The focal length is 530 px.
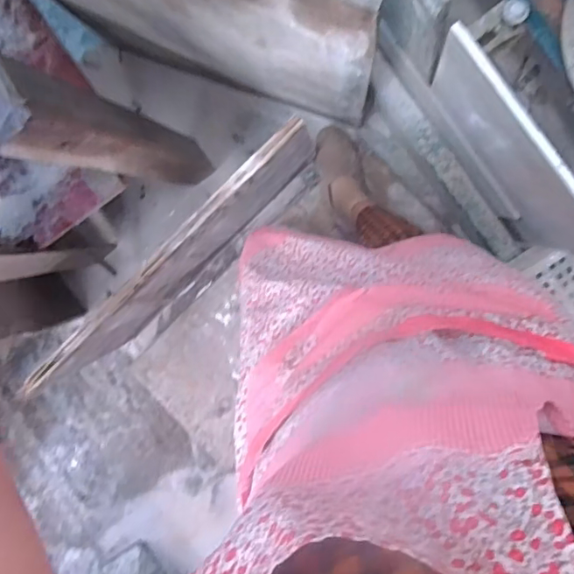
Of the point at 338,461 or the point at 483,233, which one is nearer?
the point at 338,461

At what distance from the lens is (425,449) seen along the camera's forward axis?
9.68 inches

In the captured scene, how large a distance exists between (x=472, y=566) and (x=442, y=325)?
8.65 inches

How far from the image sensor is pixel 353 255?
58.5 cm

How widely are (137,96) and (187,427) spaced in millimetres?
730

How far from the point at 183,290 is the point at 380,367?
854mm

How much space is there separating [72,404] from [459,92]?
3.422 ft

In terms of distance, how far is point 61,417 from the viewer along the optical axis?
1253mm

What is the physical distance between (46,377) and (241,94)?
0.669m

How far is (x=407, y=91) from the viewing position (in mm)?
871

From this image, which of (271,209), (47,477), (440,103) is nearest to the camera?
(440,103)

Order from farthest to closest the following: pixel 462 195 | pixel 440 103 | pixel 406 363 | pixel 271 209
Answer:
pixel 271 209, pixel 462 195, pixel 440 103, pixel 406 363

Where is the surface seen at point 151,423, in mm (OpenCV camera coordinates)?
(-295, 295, 1233)

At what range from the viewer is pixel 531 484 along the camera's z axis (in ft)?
0.699

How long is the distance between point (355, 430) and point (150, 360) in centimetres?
94.8

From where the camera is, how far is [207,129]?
1.116m

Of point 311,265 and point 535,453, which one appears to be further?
point 311,265

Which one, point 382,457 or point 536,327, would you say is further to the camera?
point 536,327

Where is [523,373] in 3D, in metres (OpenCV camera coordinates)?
(0.158, 0.057, 0.350)

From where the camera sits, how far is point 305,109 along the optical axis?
105.7 centimetres

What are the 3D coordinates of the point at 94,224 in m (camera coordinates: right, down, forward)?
(-0.419, -0.141, 1.185)

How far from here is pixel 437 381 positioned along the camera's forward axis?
0.339m

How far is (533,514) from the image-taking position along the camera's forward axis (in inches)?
7.92
